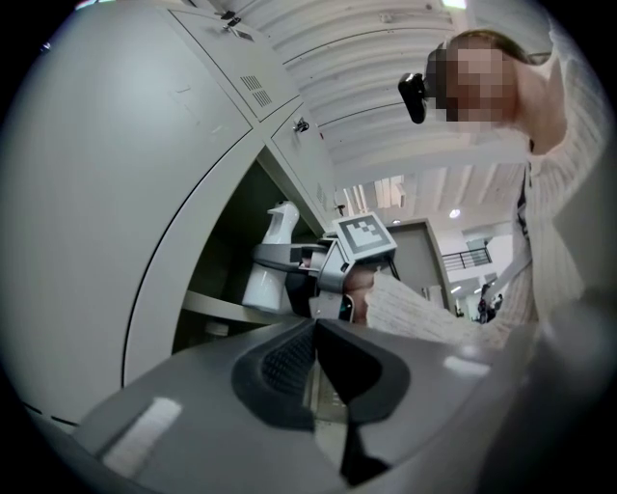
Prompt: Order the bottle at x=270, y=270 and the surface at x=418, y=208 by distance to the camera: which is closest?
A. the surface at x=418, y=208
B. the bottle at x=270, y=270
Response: B

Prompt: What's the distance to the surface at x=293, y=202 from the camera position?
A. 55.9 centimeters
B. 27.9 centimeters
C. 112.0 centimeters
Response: B

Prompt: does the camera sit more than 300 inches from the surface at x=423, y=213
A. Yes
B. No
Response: B

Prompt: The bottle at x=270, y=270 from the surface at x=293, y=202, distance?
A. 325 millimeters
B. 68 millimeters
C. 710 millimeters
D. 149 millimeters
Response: D

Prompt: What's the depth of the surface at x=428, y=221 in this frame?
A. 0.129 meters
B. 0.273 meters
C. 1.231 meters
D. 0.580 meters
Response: B

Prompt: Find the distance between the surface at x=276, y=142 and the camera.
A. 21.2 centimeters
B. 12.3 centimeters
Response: A

